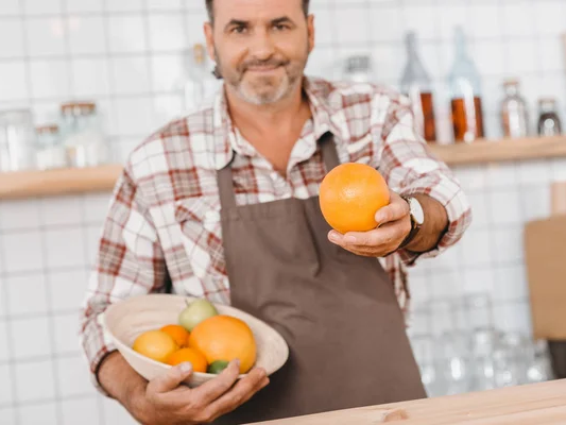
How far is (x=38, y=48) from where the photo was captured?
7.08 feet

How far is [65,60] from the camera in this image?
85.3 inches

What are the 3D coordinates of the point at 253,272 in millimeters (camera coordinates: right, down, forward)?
(-49, 99, 1290)

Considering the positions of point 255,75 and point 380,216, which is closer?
point 380,216

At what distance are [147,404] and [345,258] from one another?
0.42m

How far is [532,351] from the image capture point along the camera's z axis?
7.31 feet

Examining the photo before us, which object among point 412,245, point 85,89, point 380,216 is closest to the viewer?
point 380,216

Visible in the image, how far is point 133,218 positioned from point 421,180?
1.65 feet

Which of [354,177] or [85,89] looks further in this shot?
[85,89]

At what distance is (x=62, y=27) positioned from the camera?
7.11 ft

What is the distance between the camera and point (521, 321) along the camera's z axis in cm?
238

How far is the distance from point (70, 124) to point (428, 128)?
97 cm

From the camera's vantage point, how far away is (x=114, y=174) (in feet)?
6.43

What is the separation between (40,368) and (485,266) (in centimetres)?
132

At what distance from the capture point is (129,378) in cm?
119

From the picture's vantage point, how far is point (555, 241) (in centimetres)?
218

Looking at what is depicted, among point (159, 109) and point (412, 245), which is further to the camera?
point (159, 109)

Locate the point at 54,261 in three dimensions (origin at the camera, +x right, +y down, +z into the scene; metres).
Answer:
(-0.63, 0.14, 2.15)

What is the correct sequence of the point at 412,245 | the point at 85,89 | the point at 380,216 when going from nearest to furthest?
the point at 380,216
the point at 412,245
the point at 85,89

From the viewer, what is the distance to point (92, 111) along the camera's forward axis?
6.64 ft

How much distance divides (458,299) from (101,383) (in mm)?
1343

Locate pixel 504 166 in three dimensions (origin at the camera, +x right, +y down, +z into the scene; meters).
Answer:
(0.68, -0.14, 2.38)

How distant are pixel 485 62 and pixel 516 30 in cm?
15
